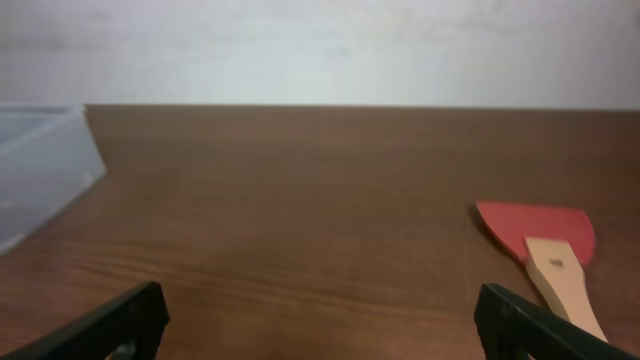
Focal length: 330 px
### How much space is there between your fingertips and the wooden handle, in millimeters? Just the number.
247

### Along the approach vector, what's the offset from the TCP to the container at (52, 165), in millimeters? Just the number.
266

### Which way, and how far, should the hand shift sideways to be centered on the container, in millimeters?
left: 304

